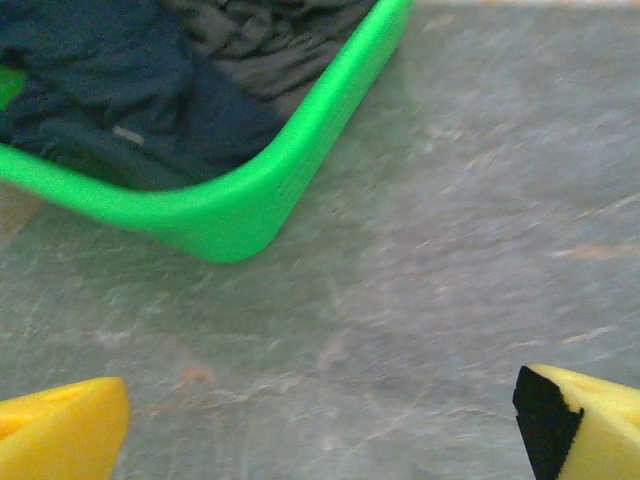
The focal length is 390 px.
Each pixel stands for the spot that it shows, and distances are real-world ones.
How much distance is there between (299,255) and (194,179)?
0.080 m

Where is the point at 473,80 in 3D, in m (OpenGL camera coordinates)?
(0.137, 0.138, -0.337)

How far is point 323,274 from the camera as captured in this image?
239 millimetres

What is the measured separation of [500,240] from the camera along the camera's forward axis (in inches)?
9.53

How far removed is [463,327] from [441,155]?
134mm

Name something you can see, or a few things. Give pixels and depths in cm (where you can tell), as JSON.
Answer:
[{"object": "basket", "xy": [240, 215]}, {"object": "matt mottled bench", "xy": [450, 250], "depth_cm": 24.1}]

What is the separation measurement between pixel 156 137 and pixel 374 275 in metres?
0.158

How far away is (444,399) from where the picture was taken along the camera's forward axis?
19.2cm

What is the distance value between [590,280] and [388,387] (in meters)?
0.132

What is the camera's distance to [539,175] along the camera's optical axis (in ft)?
0.883

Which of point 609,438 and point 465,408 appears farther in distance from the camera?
point 465,408

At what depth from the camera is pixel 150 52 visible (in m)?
0.268

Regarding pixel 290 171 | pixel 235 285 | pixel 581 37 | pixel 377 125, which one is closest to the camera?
pixel 290 171

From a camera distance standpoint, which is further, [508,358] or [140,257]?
[140,257]

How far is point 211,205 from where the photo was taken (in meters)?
0.151

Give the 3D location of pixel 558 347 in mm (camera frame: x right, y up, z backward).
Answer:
(126, -55, -202)

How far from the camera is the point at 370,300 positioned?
0.744 ft

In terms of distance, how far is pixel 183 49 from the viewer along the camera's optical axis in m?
0.293
